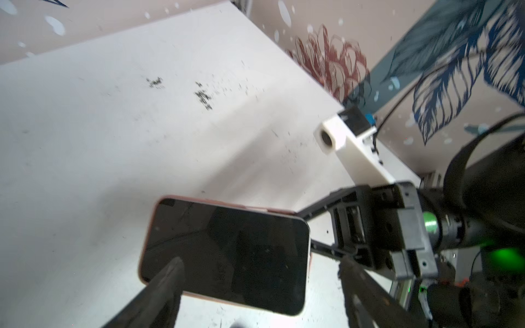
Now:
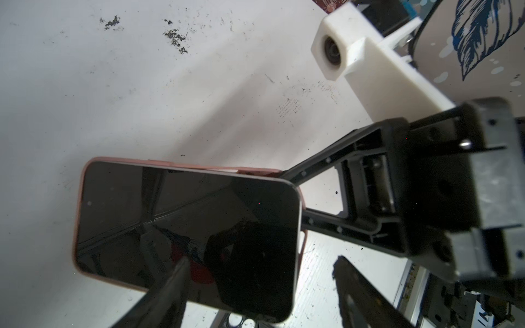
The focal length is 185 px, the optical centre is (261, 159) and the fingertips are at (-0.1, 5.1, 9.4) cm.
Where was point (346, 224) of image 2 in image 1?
[337, 248]
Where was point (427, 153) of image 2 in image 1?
[380, 207]
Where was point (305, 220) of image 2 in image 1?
[312, 245]
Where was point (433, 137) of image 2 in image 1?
[384, 198]
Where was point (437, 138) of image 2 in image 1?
[386, 199]
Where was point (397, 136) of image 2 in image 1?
[365, 195]
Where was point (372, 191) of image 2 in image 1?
[352, 228]
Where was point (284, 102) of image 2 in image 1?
[286, 152]
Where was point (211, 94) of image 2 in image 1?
[229, 143]
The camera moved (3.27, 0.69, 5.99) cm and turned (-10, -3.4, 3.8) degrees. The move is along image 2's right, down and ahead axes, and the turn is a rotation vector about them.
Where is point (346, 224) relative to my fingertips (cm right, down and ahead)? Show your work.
Same point in image 1: (337, 248)
Lens distortion: small, but non-square pixels can throw off triangulation
Estimated depth ≈ 9.9 cm
Right of the camera ≈ 4.6 cm
Down from the camera ≈ 3.2 cm
From the fingertips = (right, down, depth) − fingertips = (4.6, 3.2, 9.9) − (-0.1, 5.1, 9.4) = (4.7, -1.9, 0.5) cm
If I closed now, would that point be between the fingertips? maybe
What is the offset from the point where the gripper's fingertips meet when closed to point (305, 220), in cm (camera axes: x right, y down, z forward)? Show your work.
Same point in image 1: (312, 245)
Lens distortion: small
Without the rotation = (312, 245) rotated by (10, 3.4, -3.8) degrees = (325, 206)
Shift in x = 325 − 305 = 20 px
Pixels from centre = 325 − 261 = 64 px
Depth = (focal length × move right − pixels from centre × move ahead) / shift = (185 × 3.27 − 64 × 5.99) / 20 = (604.95 − 383.36) / 20 = 221.59 / 20 = 11.1 cm
Right of the camera ≈ 2.7 cm
Down from the camera ≈ 3.4 cm
From the fingertips = (right, down, depth) − fingertips = (2.7, 3.4, 11.1) − (-0.1, 5.1, 9.4) = (2.8, -1.7, 1.7) cm
If I closed now, would that point be between the fingertips? no
